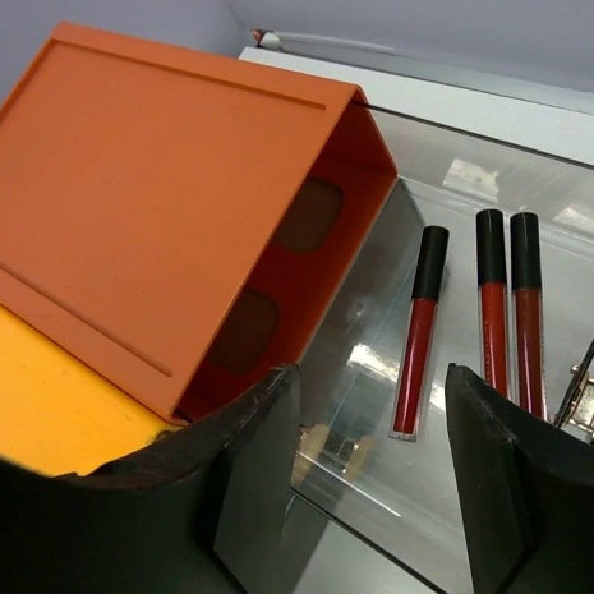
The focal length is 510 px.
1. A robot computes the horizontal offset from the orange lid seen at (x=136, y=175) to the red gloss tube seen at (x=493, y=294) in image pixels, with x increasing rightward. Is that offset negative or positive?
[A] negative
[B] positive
[B]
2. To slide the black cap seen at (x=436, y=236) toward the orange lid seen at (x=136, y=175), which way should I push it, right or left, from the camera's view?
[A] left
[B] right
[A]
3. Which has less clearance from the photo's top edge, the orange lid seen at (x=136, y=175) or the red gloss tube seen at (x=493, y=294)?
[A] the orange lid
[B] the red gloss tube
[A]
